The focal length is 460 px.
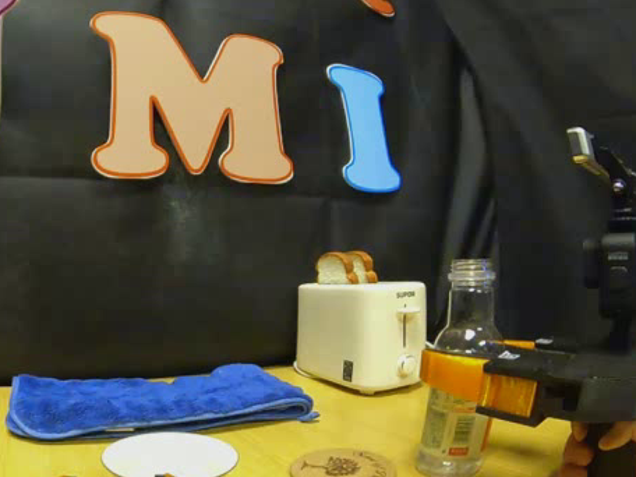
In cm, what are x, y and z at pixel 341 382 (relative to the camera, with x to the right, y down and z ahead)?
(4.3, 22.1, 60.5)

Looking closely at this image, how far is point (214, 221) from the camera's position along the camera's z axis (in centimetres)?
65.3

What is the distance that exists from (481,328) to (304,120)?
548 mm

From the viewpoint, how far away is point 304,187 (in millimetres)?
754

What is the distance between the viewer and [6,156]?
473mm

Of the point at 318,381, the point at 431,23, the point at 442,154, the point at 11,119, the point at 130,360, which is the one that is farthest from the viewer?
the point at 431,23

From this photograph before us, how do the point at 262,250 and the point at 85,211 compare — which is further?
the point at 262,250

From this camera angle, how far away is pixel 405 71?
94.3 centimetres

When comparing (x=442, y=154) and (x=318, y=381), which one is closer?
(x=318, y=381)

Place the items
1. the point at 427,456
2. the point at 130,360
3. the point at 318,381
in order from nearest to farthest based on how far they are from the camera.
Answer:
1. the point at 427,456
2. the point at 130,360
3. the point at 318,381

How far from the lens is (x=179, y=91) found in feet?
1.974

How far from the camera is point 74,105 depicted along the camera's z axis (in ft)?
1.701

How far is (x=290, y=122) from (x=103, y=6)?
365mm

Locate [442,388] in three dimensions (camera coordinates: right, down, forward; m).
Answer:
(0.101, 0.116, 0.311)

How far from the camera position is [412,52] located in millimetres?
972

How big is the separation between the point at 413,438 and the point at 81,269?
1.570ft

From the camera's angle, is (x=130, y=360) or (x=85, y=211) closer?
(x=85, y=211)

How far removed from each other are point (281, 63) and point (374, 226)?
0.362m

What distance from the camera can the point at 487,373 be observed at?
28.1 cm

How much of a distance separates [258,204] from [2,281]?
401 millimetres

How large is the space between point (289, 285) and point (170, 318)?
0.672ft

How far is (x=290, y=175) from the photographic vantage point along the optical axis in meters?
0.736

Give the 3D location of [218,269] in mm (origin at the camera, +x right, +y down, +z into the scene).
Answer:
(-148, 53, 658)
